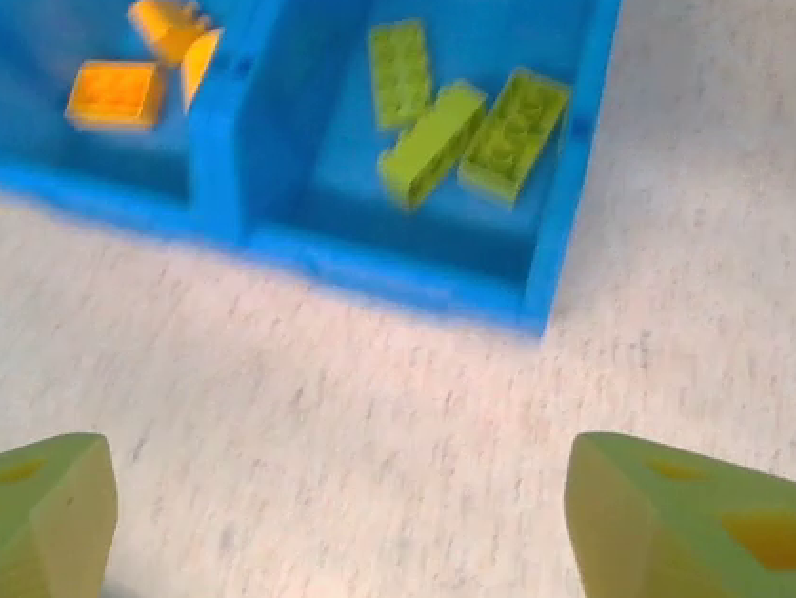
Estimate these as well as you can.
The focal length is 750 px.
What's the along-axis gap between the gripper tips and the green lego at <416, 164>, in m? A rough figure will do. Approx. 0.28 m.
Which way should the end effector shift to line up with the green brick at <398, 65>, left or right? From what I can see, right.
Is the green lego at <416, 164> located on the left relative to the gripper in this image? No
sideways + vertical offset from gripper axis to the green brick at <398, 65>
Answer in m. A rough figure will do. It's 0.04 m to the right and 0.05 m down in the gripper's frame.
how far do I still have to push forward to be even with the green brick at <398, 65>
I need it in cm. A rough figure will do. It's 35 cm.
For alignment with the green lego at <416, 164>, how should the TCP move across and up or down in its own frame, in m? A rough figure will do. Aligning the claw with the green lego at <416, 164> in the gripper's own frame takes 0.04 m to the right and 0.08 m down.
